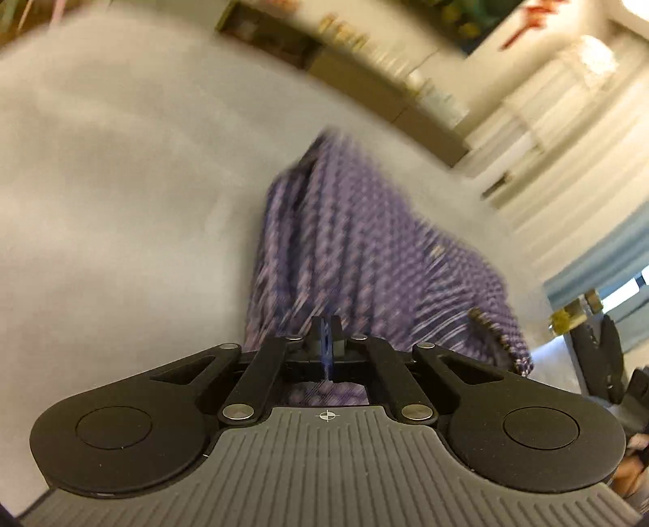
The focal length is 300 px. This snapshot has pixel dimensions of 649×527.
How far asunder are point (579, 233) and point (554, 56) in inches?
55.21

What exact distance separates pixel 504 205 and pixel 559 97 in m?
0.929

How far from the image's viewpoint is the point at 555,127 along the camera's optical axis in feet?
5.020

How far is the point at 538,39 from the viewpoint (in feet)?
4.432

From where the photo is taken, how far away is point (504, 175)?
189.7 centimetres

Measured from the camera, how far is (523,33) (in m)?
1.343

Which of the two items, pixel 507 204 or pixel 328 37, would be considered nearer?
pixel 328 37

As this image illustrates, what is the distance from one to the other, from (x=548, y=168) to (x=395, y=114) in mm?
1197

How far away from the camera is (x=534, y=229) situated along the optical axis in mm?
1735

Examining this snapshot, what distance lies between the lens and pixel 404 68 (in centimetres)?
160.7

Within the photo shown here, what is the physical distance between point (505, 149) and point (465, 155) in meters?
0.305

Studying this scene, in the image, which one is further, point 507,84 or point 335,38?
point 507,84

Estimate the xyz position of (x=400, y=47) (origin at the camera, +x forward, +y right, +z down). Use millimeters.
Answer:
(1521, 427, -1328)

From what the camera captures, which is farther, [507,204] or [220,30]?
[507,204]

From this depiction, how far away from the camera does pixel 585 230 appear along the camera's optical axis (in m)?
1.402

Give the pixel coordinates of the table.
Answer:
(122,183)

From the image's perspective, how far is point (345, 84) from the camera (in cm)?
140.3

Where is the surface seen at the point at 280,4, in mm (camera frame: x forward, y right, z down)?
(1130, -264, -1319)
